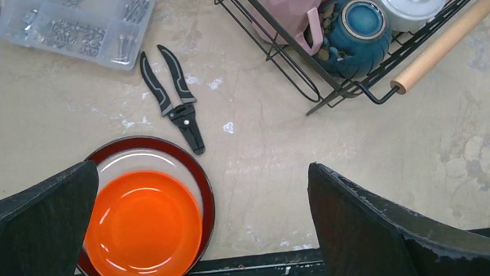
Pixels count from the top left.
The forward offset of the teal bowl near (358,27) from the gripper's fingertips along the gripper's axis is 31.2cm.
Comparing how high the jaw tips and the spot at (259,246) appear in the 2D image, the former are higher.
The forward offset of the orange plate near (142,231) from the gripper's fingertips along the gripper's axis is 11.1cm.
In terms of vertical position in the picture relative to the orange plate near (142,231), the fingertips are further up.
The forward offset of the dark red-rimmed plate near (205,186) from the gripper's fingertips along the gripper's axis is 16.4cm.
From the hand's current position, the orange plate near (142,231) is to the left.
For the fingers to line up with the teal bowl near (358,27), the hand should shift 19.2cm to the right.
